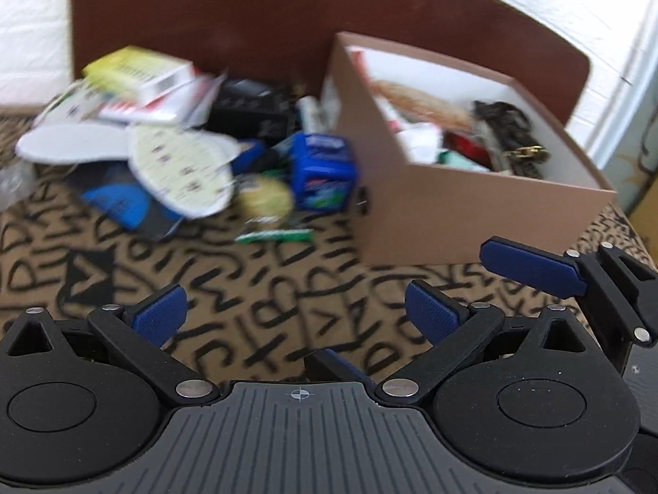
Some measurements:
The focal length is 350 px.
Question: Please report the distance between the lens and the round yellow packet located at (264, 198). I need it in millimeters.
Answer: 309mm.

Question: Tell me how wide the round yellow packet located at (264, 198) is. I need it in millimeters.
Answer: 53mm.

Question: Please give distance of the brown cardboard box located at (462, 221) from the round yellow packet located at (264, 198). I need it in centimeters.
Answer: 17.1cm.

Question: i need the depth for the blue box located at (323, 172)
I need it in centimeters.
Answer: 30.8cm.

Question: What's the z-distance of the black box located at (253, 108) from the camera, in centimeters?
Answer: 37.0cm.

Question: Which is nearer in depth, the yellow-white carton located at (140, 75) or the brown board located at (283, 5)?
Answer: The yellow-white carton.

